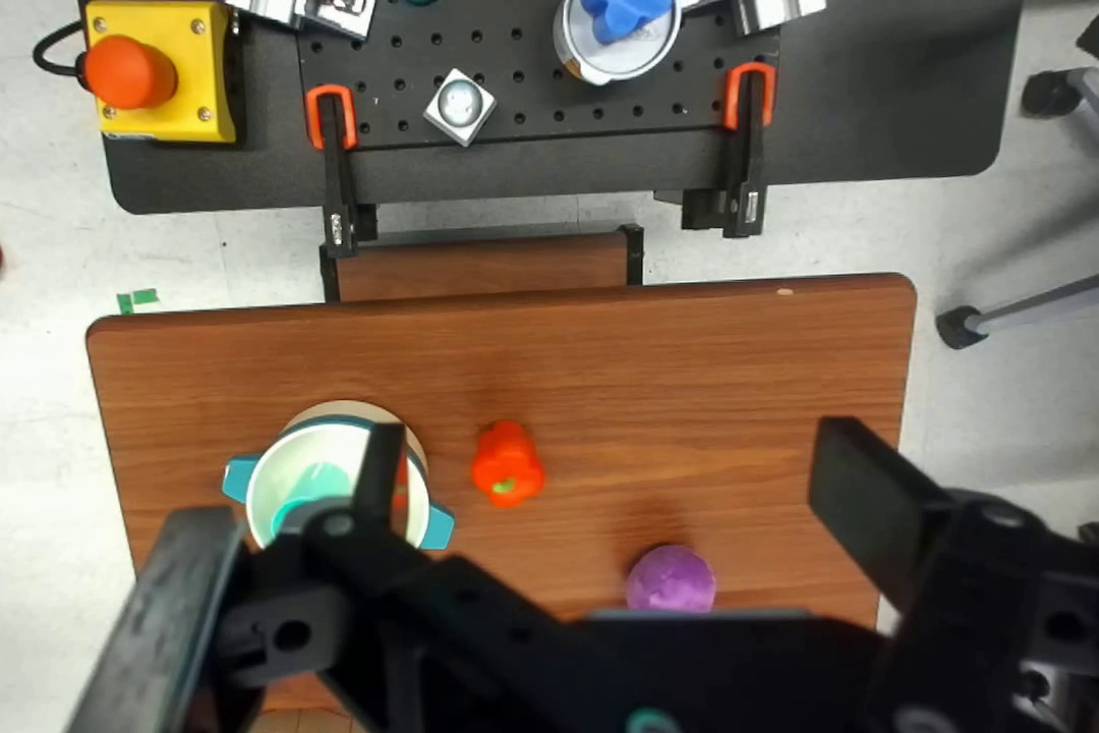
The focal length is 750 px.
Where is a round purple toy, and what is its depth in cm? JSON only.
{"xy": [671, 578], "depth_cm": 55.3}
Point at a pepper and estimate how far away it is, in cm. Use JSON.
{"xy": [508, 476], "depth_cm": 50.6}
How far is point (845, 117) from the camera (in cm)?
50.0
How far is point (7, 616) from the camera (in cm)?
156.3
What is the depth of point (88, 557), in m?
1.523
